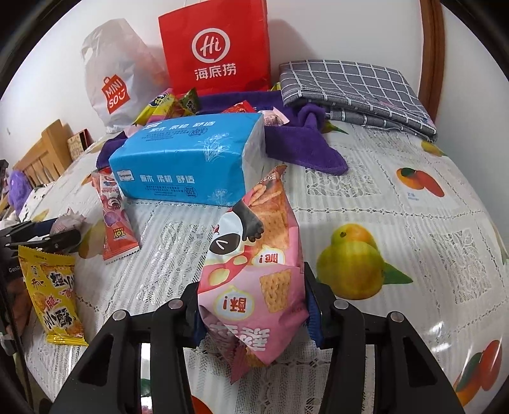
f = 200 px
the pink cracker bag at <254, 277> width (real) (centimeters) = 4.7
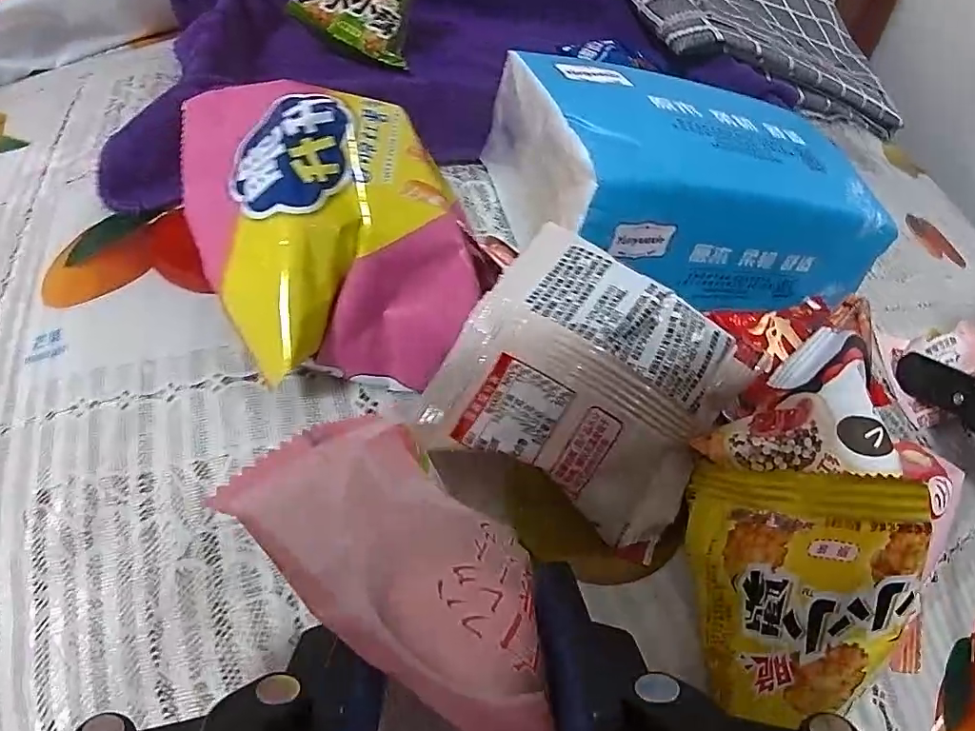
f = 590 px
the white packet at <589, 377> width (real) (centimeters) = 6.3
